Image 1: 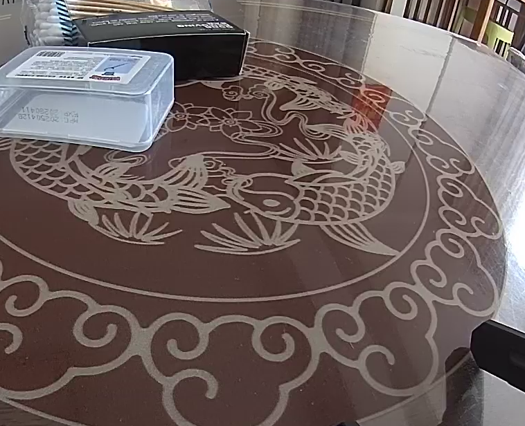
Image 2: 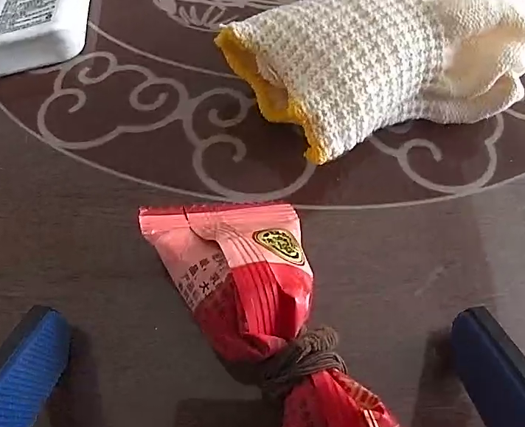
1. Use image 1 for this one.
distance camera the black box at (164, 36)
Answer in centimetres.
Estimated at 24.2 centimeters.
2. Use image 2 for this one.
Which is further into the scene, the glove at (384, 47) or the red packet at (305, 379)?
The glove.
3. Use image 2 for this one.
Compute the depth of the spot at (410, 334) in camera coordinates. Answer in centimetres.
11.7 centimeters.
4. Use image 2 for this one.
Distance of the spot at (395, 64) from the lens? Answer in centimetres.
12.1 centimeters, roughly.
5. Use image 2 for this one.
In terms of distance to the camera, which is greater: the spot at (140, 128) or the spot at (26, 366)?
The spot at (140, 128), it's more distant.
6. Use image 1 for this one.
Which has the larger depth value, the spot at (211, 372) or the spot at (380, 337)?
The spot at (380, 337) is deeper.
